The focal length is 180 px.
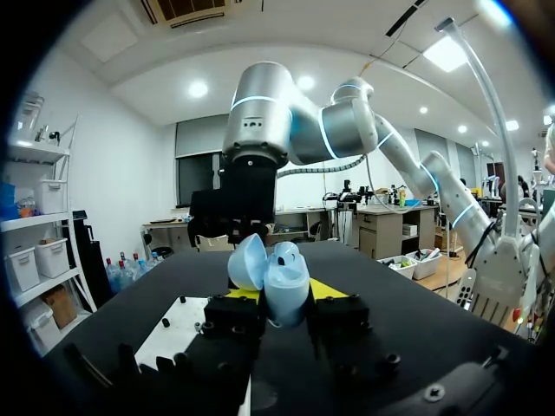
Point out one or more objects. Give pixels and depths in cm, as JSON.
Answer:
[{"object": "case", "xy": [284, 282], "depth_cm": 9.1}]

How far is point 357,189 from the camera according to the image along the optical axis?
9.748 ft

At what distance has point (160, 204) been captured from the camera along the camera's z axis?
2.66 metres

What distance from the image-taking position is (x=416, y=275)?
1360 mm

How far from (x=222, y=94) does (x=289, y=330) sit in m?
2.77

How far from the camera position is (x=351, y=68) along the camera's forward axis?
1.60 m

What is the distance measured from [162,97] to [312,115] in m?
2.69

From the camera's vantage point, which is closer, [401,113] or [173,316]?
[173,316]

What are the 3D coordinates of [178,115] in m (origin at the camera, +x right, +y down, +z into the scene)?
(-1.823, -1.628, 2.387)

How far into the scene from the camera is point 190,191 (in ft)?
9.65

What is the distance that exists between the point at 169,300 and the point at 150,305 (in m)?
0.05

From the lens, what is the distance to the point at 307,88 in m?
2.17

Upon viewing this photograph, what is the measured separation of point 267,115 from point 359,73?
94.56 inches

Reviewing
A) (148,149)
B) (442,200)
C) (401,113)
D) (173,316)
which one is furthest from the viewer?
(401,113)

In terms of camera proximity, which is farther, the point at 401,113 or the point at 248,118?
the point at 401,113

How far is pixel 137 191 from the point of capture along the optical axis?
198.6 centimetres

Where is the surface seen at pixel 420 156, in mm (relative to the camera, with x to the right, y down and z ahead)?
(3005, -1237, 3137)

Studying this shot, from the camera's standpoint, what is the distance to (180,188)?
114.76 inches
